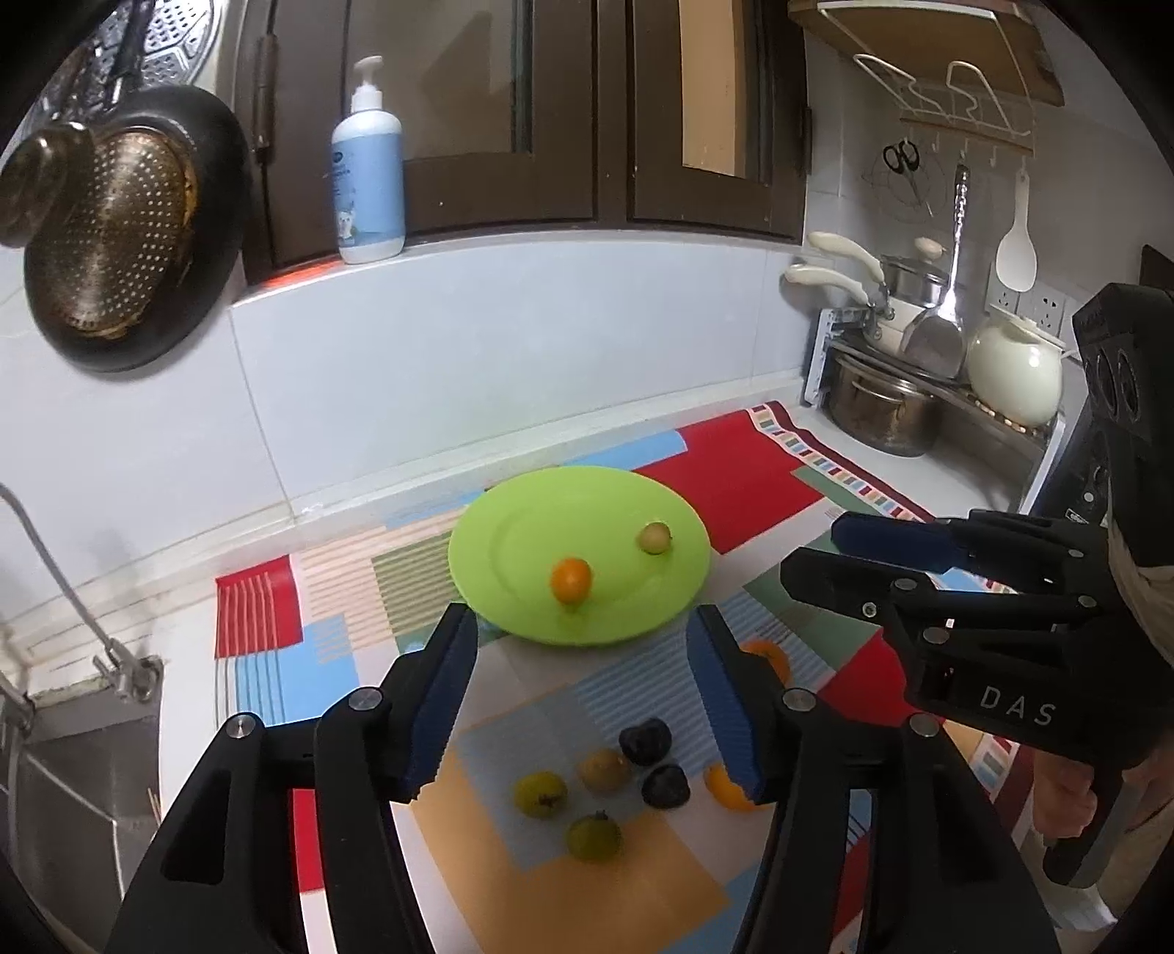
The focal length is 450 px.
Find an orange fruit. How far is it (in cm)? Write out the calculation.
Position in the image: (572, 574)
Endpoints: (564, 604), (577, 557)
Span in pixels = sqrt((577 - 564)^2 + (604 - 557)^2) = 49 px
Real span ≈ 3.5 cm
Depth = focal length * real span / span in pixels = 450 * 3.5 / 49 = 32.1 cm
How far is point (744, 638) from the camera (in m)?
0.310
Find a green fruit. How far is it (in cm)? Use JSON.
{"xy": [540, 796], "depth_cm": 19.8}
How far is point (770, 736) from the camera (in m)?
0.068
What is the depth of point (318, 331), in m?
0.295
